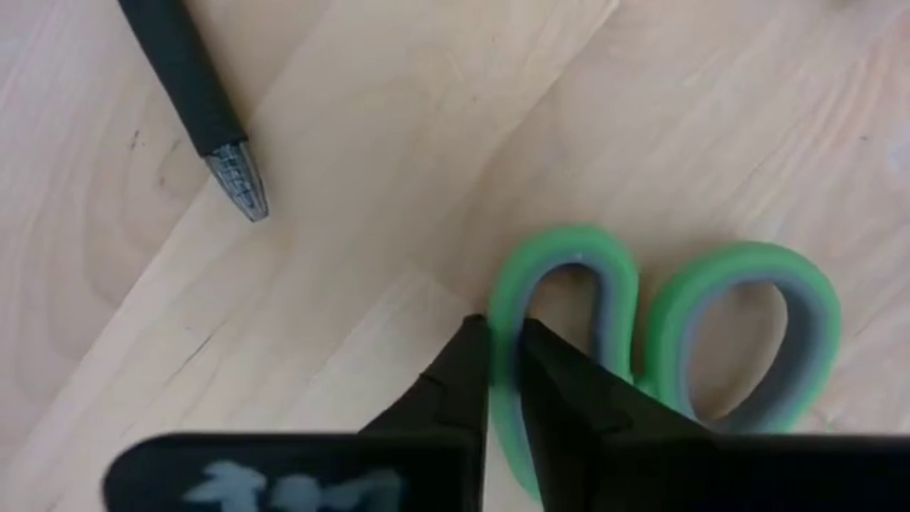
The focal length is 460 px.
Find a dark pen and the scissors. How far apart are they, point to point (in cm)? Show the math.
Dark pen: at (192, 93), depth ≈ 9.3 cm
Scissors: at (661, 342), depth ≈ 10.2 cm
Difference across the image ≈ 11.2 cm
Depth difference = 10.2 − 9.3 = 0.9 cm
Total distance = √(difference across the image² + depth difference²) = √(11.2² + 0.9²) = 11.2 cm
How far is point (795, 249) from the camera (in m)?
0.10
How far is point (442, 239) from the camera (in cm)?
10.4
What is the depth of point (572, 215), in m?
0.10
